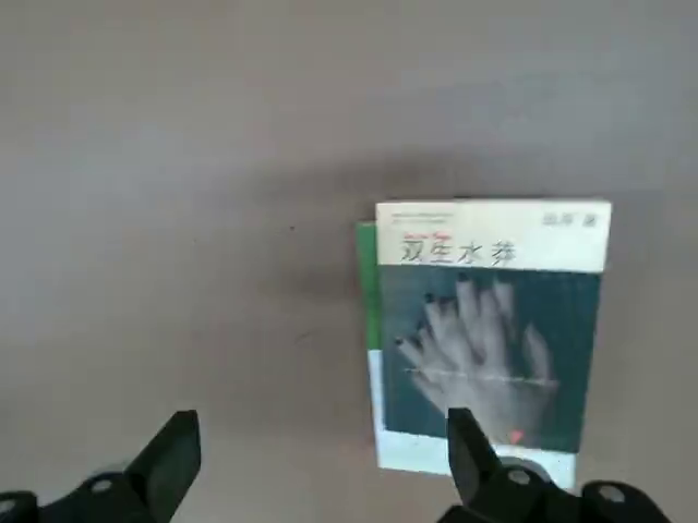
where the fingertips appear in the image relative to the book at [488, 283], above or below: below
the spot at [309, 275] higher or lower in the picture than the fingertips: higher
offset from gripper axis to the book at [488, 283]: right 4.5 in; up 0.7 in
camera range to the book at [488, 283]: 12.9 in
